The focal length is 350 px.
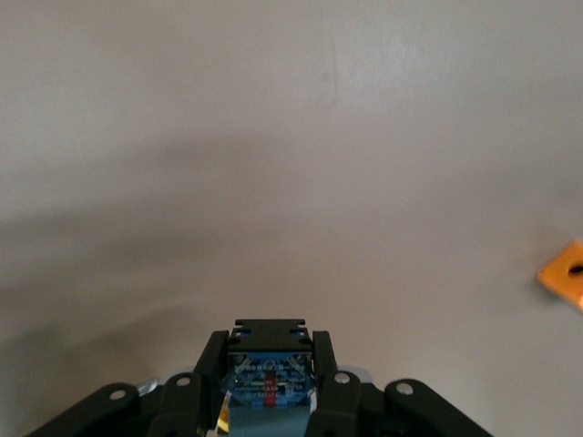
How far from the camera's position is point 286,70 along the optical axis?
15.99 inches

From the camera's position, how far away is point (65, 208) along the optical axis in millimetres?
438

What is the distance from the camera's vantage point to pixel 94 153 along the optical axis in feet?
1.380

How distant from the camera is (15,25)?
0.376m

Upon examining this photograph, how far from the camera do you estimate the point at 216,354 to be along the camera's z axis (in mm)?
137

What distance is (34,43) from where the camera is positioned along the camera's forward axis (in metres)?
0.382

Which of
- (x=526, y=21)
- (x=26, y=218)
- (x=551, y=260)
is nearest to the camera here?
(x=526, y=21)

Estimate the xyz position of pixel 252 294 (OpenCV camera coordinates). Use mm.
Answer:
(-57, 104, 490)

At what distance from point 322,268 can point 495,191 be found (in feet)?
0.827

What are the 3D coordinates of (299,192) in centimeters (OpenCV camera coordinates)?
(0.7, -3.5, 45.1)

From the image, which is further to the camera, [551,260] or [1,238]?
[551,260]

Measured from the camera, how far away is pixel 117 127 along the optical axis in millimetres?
413

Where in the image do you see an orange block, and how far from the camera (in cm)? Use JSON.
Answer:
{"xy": [567, 273], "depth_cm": 47.3}

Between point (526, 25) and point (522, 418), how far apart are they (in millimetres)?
605

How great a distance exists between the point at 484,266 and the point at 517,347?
16.3cm

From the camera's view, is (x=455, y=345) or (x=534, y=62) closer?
(x=534, y=62)

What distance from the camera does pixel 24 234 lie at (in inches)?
17.50

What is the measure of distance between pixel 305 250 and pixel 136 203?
0.226m
